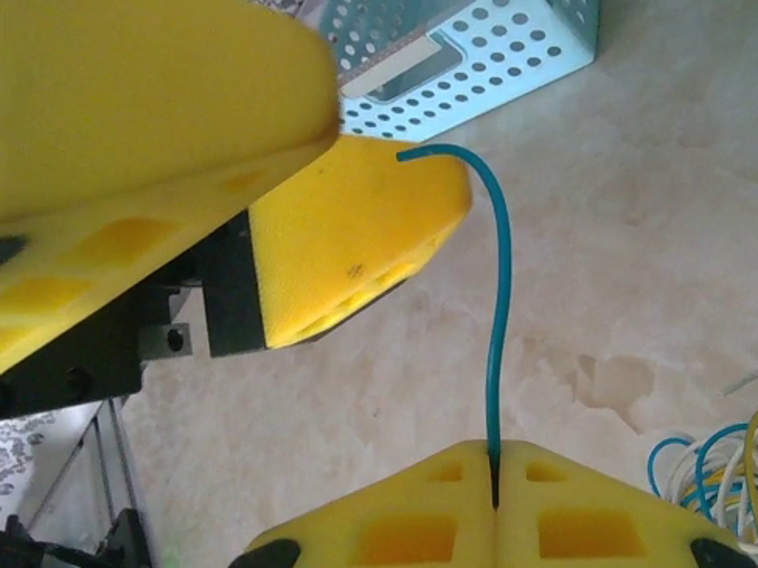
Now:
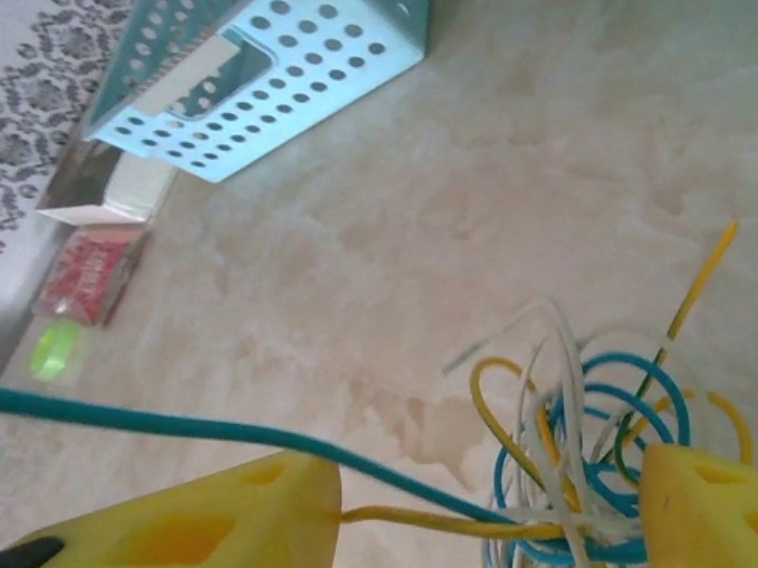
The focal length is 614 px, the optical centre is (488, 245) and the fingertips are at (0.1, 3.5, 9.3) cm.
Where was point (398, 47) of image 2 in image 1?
[572, 50]
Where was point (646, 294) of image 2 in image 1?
out of view
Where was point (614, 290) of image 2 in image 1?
out of view
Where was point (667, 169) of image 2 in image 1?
out of view
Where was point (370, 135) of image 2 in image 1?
[539, 127]
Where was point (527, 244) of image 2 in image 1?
[694, 233]
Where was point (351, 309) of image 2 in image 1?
[524, 277]
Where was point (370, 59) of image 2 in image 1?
[546, 60]
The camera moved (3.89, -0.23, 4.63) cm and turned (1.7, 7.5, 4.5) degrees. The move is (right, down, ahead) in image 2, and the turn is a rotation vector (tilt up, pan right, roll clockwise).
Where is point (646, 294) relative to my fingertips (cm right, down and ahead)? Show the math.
Same point in image 1: out of view, so can't triangulate
Depth ≈ 18.6 cm
Right of the camera = (x - centre x) · depth / focal length = (646 - 488) · 18.6 / 614 = 4.8 cm
Down from the camera = (y - centre y) · depth / focal length = (294 - 245) · 18.6 / 614 = 1.5 cm
Offset = (right, down, depth) - fingertips = (4.8, 1.5, 18.6) - (0.1, 3.5, 9.3) = (4.7, -2.0, 9.3) cm
Would the fingertips close on that exact spot? no
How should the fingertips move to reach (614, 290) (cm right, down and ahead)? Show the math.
Same point in image 1: out of view, so can't triangulate
Depth ≈ 19.4 cm
Right of the camera = (x - centre x) · depth / focal length = (614 - 488) · 19.4 / 614 = 4.0 cm
Down from the camera = (y - centre y) · depth / focal length = (290 - 245) · 19.4 / 614 = 1.4 cm
Offset = (right, down, depth) - fingertips = (4.0, 1.4, 19.4) - (0.1, 3.5, 9.3) = (3.9, -2.1, 10.1) cm
Would the fingertips close on that exact spot? no
